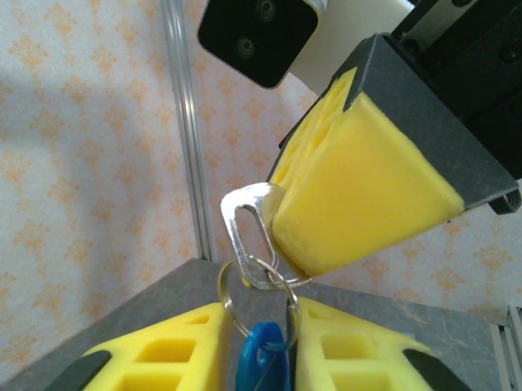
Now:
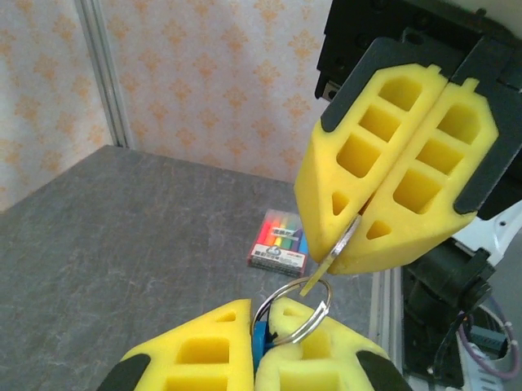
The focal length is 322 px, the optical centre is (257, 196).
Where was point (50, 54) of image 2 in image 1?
[159, 182]
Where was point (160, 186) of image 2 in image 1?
[241, 298]
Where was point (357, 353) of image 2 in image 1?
on the gripper
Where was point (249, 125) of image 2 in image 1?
hidden
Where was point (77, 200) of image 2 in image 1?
[164, 310]
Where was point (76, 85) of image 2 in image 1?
[174, 206]
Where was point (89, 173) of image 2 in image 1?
[176, 283]
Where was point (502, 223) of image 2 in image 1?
out of view
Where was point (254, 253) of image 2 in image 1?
hidden
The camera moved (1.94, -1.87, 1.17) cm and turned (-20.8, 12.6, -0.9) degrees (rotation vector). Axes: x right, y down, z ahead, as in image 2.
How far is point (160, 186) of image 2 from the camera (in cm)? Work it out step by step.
Match in image 1: (241, 298)
Lens distortion: small
Corrected for the turn = (241, 298) rotated by (20.8, -12.6, 0.9) degrees = (169, 178)
Disparity in x = 169 − 160 = 9 px, too small to triangulate
Depth ≈ 71.1 cm
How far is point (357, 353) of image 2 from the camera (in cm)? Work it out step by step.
Match in image 1: it moves with the camera, so can't triangulate
Depth ≈ 6.2 cm
